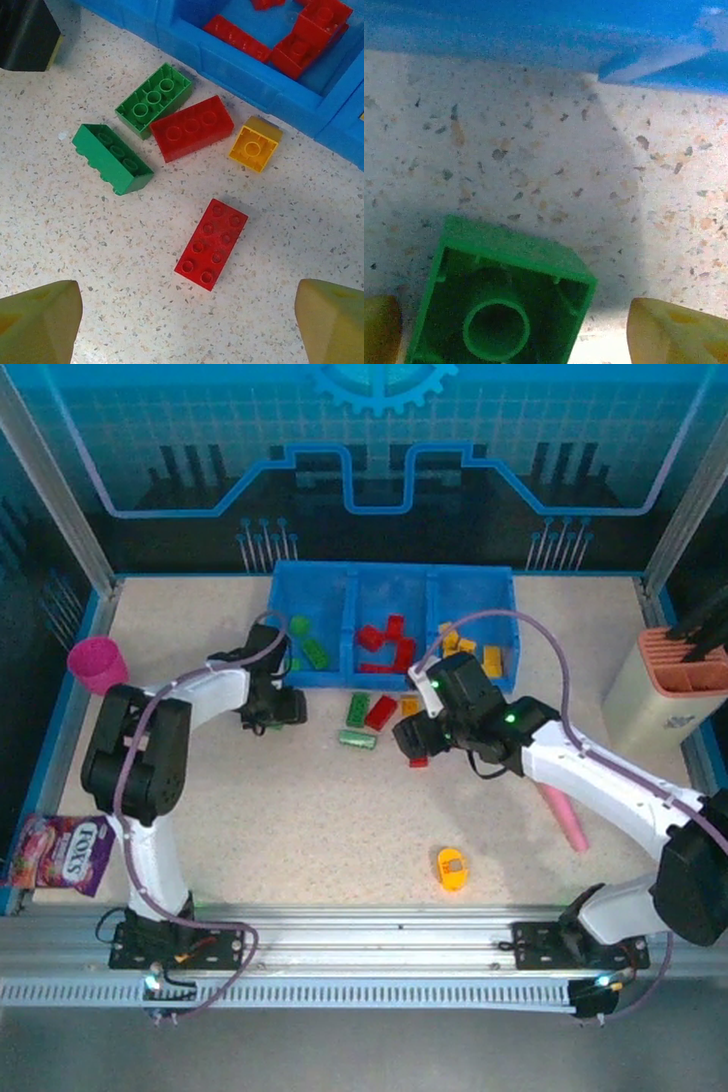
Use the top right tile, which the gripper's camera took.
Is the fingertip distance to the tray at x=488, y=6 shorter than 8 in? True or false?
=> true
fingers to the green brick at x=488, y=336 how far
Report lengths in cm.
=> approx. 1.4 cm
